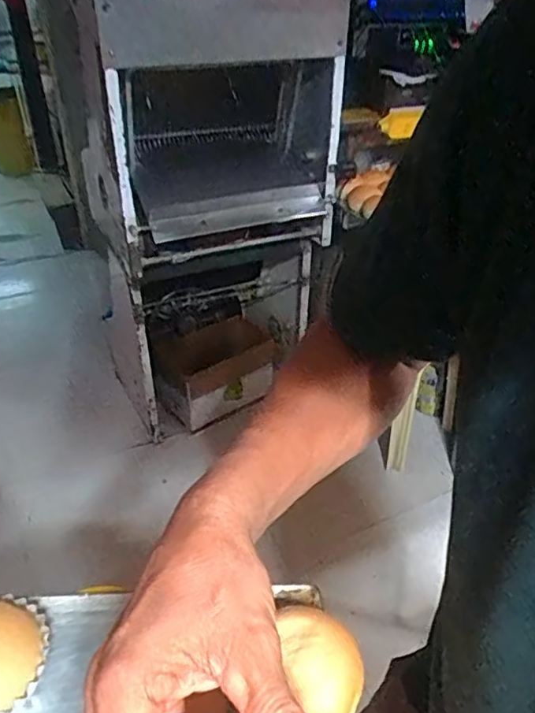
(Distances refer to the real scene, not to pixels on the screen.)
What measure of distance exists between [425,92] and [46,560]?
4.867 ft

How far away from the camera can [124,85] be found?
117.5cm

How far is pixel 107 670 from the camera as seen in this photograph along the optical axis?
23.2cm

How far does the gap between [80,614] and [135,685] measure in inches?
10.80

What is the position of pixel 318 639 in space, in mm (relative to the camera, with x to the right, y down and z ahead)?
(35, 196, 397)

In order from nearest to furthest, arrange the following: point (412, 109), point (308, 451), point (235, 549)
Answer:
point (235, 549) < point (308, 451) < point (412, 109)

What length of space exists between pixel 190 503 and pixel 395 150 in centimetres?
140.3

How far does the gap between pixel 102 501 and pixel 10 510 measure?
254 millimetres

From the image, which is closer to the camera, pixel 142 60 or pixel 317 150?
pixel 142 60

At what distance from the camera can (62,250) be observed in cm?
275.9

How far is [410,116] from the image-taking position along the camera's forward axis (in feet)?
4.666

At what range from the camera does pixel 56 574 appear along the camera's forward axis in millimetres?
1466

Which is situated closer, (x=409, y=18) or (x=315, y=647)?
(x=315, y=647)

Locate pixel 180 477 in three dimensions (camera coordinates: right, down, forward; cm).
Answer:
(-25.4, 35.4, 170.2)

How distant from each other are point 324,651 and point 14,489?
144.0cm

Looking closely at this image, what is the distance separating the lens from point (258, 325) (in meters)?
1.937

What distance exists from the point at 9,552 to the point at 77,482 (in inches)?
12.13

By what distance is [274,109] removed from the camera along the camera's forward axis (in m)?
1.424

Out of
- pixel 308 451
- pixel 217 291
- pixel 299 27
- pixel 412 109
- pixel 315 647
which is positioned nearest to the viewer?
pixel 308 451

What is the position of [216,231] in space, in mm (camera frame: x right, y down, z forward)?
(-121, -297, 1410)

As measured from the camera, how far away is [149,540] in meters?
1.566

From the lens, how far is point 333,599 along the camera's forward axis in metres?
1.382

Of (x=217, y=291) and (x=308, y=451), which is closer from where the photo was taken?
(x=308, y=451)
